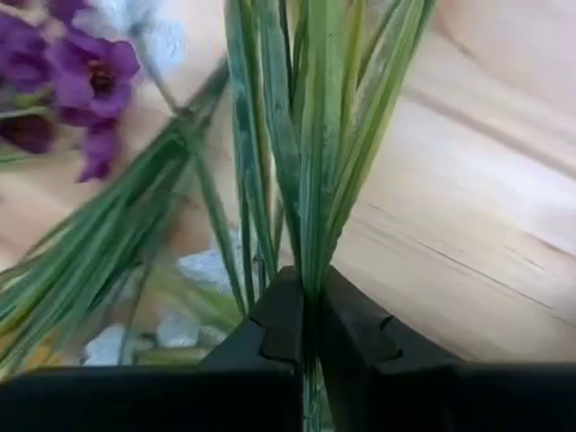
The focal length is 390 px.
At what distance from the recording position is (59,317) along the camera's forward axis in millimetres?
155

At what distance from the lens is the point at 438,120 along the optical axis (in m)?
0.16

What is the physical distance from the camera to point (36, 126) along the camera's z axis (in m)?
0.18

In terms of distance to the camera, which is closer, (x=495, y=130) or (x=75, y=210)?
(x=495, y=130)

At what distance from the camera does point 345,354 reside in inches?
2.81

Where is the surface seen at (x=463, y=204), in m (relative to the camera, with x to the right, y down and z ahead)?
(0.070, -0.005, 0.158)

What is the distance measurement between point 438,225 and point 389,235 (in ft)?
0.07

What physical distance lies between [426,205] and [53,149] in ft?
0.58

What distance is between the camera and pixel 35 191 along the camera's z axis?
0.630 feet

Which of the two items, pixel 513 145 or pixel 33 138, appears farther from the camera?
pixel 33 138

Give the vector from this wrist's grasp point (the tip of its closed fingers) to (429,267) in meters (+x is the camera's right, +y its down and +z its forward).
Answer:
(0.053, 0.002, 0.053)

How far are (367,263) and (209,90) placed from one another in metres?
0.10

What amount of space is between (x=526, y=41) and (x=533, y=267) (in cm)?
8.6

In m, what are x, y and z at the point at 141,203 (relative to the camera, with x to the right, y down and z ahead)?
(-0.065, -0.006, 0.167)

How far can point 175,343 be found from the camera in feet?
0.56

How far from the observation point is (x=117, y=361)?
16.4 cm

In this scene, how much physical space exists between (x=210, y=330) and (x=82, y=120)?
0.11 m

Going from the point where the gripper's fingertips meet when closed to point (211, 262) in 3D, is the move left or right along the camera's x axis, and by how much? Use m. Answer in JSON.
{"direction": "left", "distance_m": 0.039}

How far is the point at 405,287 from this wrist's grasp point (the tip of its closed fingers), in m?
0.07

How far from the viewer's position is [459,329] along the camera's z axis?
0.534ft

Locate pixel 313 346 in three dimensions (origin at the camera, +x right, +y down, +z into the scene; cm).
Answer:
(0.6, 3.1, 9.4)

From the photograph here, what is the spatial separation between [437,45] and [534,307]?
11.0 centimetres

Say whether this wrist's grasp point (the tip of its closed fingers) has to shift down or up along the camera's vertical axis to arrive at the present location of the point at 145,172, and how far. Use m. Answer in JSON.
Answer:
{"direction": "up", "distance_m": 0.038}

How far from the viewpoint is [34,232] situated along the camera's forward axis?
7.65 inches
